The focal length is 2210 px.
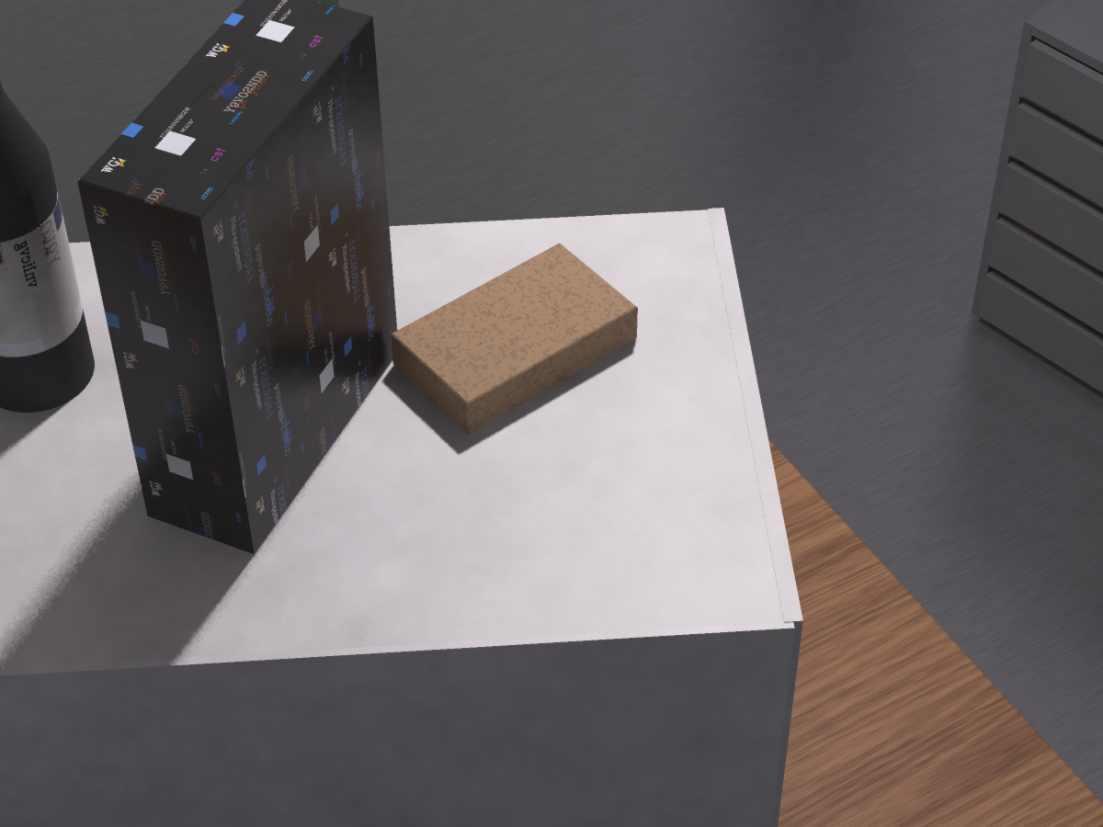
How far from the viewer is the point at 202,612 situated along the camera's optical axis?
40.70 inches

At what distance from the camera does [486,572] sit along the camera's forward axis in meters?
1.05

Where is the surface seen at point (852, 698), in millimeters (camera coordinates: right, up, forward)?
(196, -186, 1437)

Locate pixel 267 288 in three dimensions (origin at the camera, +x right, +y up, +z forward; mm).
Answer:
(-126, 56, 982)

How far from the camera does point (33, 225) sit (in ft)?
3.43

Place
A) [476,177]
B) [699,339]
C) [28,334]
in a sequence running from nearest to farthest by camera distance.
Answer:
1. [28,334]
2. [699,339]
3. [476,177]

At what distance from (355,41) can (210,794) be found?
37.6 centimetres

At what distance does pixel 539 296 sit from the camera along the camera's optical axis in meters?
1.15

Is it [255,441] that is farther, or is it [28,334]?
[28,334]

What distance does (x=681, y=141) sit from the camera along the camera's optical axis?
3047 millimetres

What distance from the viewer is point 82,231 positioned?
2924 mm

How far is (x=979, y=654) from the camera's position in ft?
7.97

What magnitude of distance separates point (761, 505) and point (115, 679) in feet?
1.05

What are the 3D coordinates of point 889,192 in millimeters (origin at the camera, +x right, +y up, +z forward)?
(454, 297, 2969)

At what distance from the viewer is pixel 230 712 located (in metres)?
1.04

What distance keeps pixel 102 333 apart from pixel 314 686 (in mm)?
250

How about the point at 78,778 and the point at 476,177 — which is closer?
the point at 78,778

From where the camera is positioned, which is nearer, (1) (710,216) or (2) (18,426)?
(2) (18,426)

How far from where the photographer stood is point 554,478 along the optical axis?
109.1 centimetres

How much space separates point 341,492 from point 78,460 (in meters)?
0.13

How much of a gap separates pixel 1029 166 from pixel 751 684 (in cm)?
166.4

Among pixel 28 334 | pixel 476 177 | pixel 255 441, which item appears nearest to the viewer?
pixel 255 441

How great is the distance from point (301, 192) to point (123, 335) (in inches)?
4.00
